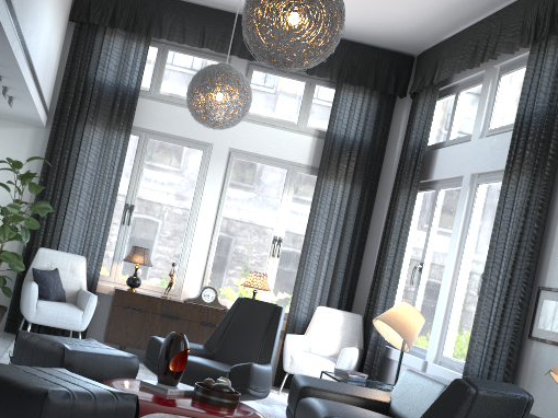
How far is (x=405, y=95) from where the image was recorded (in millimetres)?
9273

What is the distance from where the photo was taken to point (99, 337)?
8.78 m

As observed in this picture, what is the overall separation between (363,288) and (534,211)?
3.21 metres

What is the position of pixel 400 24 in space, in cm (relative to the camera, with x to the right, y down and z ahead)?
(102, -156, 837)

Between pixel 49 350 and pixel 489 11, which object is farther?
pixel 489 11

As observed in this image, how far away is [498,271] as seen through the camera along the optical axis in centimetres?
647

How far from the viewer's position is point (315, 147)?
922 cm

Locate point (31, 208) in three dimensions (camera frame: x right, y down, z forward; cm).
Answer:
(-204, -1, 788)

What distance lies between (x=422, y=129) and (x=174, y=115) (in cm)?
224

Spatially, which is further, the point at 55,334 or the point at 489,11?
the point at 55,334

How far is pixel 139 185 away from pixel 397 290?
8.23 feet

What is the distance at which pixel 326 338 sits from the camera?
8865mm

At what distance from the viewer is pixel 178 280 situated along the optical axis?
8.93 meters

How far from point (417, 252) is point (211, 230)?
1882 mm

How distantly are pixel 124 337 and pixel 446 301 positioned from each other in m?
2.76

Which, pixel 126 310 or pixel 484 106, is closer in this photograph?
pixel 484 106

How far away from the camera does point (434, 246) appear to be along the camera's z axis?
8.19m

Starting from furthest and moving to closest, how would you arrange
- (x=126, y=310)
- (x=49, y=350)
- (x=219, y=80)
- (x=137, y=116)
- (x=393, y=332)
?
(x=137, y=116) → (x=126, y=310) → (x=219, y=80) → (x=393, y=332) → (x=49, y=350)

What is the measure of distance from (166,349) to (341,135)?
14.8 ft

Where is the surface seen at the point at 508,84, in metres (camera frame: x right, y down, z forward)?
(1.70, -0.92, 7.45)

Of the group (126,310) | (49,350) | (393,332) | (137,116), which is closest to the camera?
(49,350)

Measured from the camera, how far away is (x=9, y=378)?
4018 millimetres

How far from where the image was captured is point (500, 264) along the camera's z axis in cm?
647
